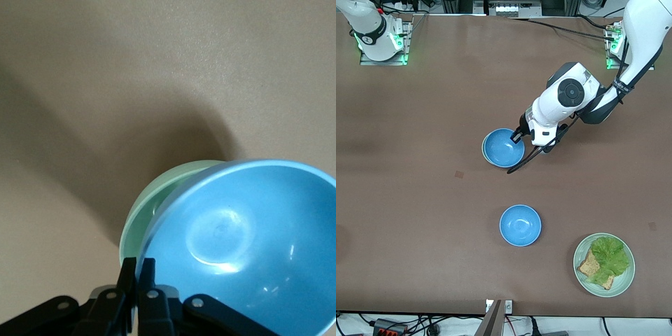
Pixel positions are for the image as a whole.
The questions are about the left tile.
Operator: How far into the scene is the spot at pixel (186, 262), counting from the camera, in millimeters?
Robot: 184
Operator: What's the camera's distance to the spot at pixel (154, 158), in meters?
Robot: 0.227
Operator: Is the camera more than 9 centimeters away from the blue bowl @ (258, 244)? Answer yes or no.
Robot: yes
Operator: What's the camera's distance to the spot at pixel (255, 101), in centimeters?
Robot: 22.0
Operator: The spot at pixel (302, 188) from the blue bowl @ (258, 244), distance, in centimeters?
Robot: 5.3
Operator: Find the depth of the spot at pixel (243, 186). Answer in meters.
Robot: 0.171
